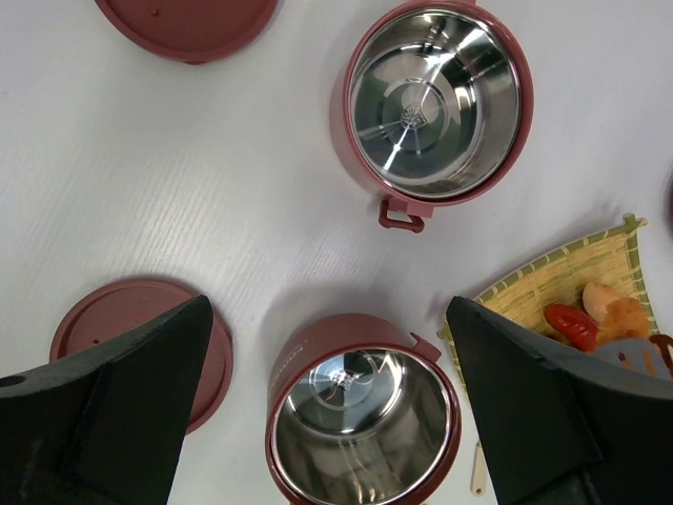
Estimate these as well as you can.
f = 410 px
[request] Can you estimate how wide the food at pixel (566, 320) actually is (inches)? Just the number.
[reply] 1.1
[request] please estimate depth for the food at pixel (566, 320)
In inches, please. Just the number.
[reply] 15.0
